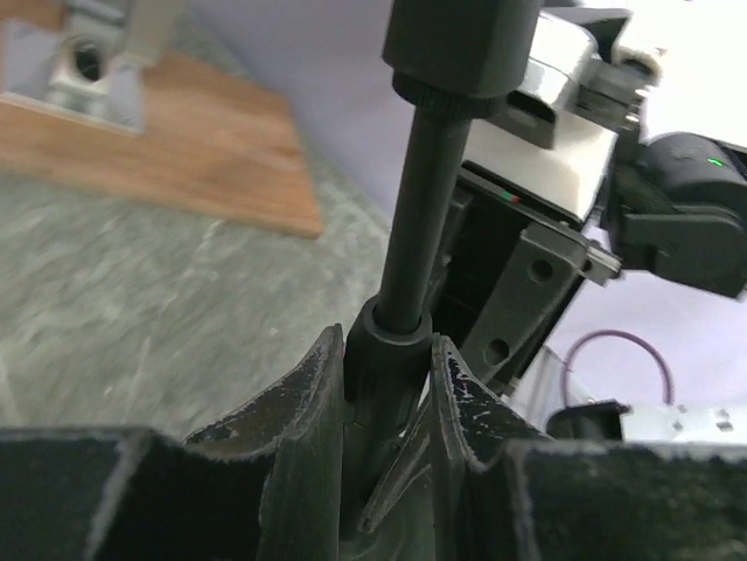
For the small metal bracket seen at (71,70) to switch to the other side of the gripper, must it move left or right in the camera's view?
right

If I push the small metal bracket seen at (71,70) from its left side, will it move away from the centre or toward the centre of the photo?
toward the centre

